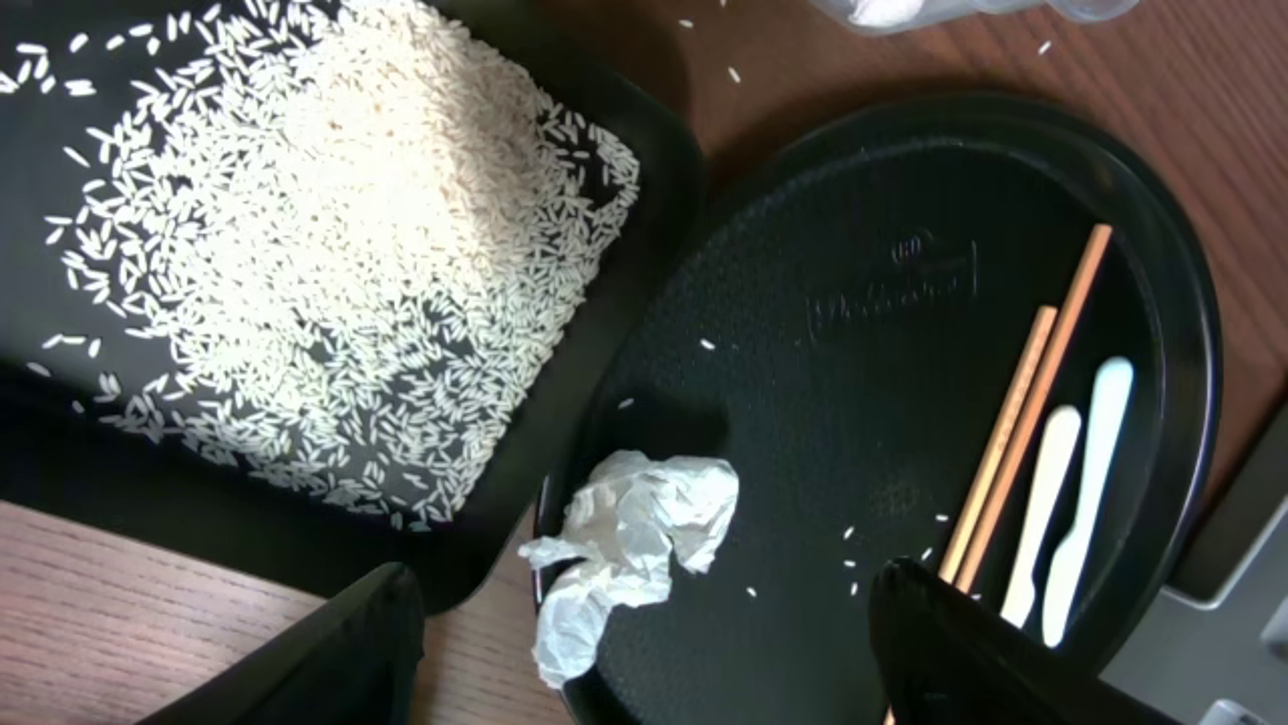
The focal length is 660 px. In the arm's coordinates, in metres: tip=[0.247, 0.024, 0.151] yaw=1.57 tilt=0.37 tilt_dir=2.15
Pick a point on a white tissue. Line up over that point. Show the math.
White tissue: pixel (651, 506)
Spot straight below the gripper: (511, 349)
Offset right in the picture ≈ 0.044 m
Offset up in the picture ≈ -0.054 m
Picture right, in the arm's axes = (cos(yaw), sin(yaw)) = (cos(1.57), sin(1.57)) = (0.001, 1.000)
Picture up, in the arm's axes = (-sin(yaw), cos(yaw)) = (-1.000, 0.001)
Move = offset right · picture right + offset up · picture up = 0.044 · (0.001, 1.000) + (-0.054) · (-1.000, 0.001) = (0.054, 0.044) m
Target = tip + move = (0.247, 0.024) + (0.054, 0.044) = (0.301, 0.068) m
Length of the move = √(0.054² + 0.044²) = 0.070 m
Lined up before the move (within 0.02 m)? 0.070 ≥ 0.02, so no
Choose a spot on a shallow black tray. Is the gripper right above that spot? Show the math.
Shallow black tray: pixel (87, 474)
Spot straight below the gripper: (511, 349)
Offset right in the picture ≈ -0.131 m
Offset up in the picture ≈ -0.027 m
Picture right, in the arm's axes = (cos(yaw), sin(yaw)) = (cos(1.57), sin(1.57)) = (0.001, 1.000)
Picture up, in the arm's axes = (-sin(yaw), cos(yaw)) = (-1.000, 0.001)
Move = offset right · picture right + offset up · picture up = -0.131 · (0.001, 1.000) + (-0.027) · (-1.000, 0.001) = (0.027, -0.131) m
Target = tip + move = (0.247, 0.024) + (0.027, -0.131) = (0.274, -0.107) m
Length of the move = √(0.027² + (-0.131)²) = 0.134 m
Lined up (within 0.02 m)? 0.134 ≥ 0.02, so no
